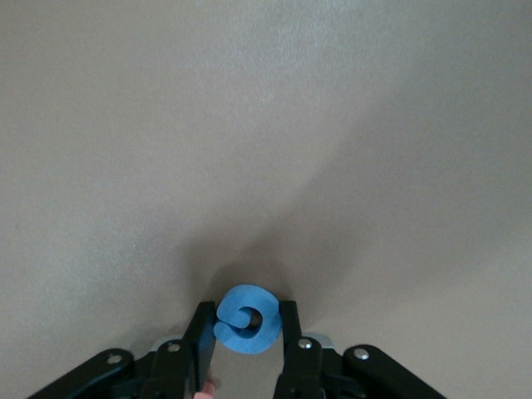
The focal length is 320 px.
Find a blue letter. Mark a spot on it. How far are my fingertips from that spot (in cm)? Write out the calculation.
Where the fingertips would meet: pixel (246, 317), depth ≈ 16.4 cm
Blue letter: pixel (246, 317), depth ≈ 14.7 cm
Ahead = object depth - fingertip depth = 14.7 - 16.4 = -1.7 cm
Right of the fingertips ≈ 0.1 cm
Down from the fingertips ≈ -0.6 cm
Distance = sqrt(ahead^2 + right^2 + down^2) = sqrt((-1.7)^2 + 0.1^2 + (-0.6)^2) = 1.8 cm
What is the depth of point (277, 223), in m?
0.152
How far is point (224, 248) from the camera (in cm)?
15.2
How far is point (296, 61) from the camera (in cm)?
14.2
